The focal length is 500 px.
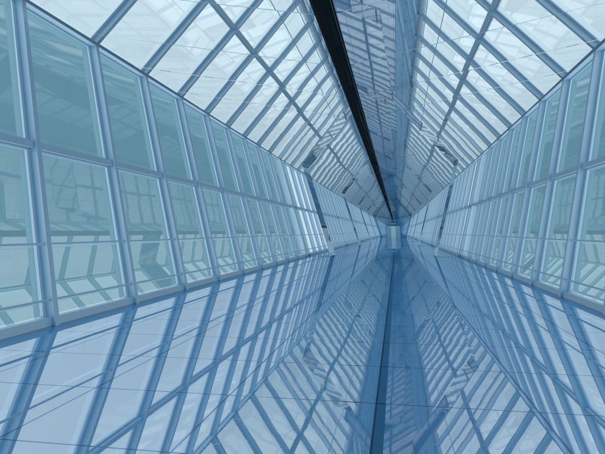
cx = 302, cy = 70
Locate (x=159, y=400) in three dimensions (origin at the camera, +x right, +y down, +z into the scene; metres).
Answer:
(-0.96, 2.21, 3.35)

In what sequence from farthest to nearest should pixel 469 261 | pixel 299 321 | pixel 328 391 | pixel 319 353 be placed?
pixel 469 261, pixel 299 321, pixel 319 353, pixel 328 391

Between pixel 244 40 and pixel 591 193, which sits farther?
pixel 591 193

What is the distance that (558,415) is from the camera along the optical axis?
3.08 metres

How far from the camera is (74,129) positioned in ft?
134

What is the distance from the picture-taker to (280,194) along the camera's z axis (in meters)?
22.0

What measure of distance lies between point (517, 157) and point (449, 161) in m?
8.35

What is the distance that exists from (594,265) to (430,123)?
1486 centimetres

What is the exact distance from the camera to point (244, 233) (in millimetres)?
29149

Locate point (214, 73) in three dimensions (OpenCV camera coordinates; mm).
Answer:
(-1747, 39, 9894)

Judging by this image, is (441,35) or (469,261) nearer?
(441,35)

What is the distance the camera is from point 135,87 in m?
40.5

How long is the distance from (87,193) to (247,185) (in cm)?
1365

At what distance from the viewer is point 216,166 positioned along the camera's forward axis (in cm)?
1458

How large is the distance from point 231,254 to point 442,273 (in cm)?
1730

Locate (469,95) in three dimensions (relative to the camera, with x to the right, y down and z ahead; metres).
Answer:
(3.82, 0.56, 11.42)

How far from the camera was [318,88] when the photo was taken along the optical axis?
9.46 meters

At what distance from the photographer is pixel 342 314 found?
682 cm

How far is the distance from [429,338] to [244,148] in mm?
13900

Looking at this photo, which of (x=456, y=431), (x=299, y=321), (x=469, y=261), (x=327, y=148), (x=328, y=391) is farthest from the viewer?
(x=469, y=261)

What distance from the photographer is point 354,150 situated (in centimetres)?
1660

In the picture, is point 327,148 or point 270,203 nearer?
point 327,148

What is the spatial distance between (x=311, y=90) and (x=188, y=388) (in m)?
6.50
